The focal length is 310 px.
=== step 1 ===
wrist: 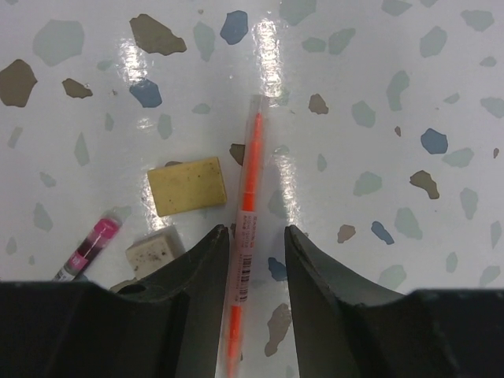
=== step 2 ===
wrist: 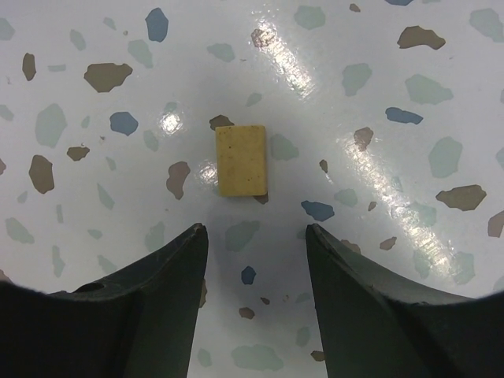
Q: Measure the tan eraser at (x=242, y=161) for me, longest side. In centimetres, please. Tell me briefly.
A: Somewhere around 3.2 centimetres.
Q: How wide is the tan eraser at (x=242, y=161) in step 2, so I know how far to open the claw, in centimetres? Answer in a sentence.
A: I'd put it at 2.2 centimetres.
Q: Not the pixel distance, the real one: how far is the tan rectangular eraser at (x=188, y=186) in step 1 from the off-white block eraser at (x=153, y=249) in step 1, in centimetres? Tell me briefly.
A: Roughly 3.5 centimetres in a straight line.
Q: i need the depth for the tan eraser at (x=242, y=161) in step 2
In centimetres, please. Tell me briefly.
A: Estimated at 14.3 centimetres.
